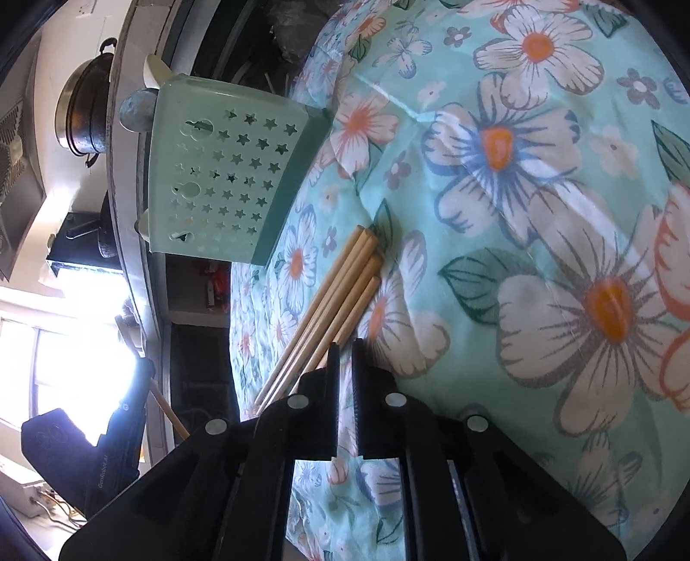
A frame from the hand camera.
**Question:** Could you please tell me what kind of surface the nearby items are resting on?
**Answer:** They are resting on a surface covered with a light blue-green floral cloth.

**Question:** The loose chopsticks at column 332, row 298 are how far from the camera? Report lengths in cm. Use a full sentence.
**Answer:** From the viewpoint of this photo, the loose chopsticks at column 332, row 298 are 12.5 cm away.

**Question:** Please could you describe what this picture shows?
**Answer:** A black two-fingered gripper reaches over a flower-patterned cloth towards a few thin wooden sticks, with a pale green basket with star-shaped holes behind them and a bright window in the background.

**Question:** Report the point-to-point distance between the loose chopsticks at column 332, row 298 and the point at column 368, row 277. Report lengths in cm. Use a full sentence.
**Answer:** In the real scene, the loose chopsticks at column 332, row 298 and the point at column 368, row 277 are separated by 2.1 cm, point to point.

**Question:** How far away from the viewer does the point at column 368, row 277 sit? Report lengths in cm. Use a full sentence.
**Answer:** The photo places the point at column 368, row 277 at a depth of 11.6 cm.

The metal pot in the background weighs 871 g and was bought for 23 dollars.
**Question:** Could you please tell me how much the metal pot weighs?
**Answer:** 871 g

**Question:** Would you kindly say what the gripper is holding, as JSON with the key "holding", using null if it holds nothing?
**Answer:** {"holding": null}

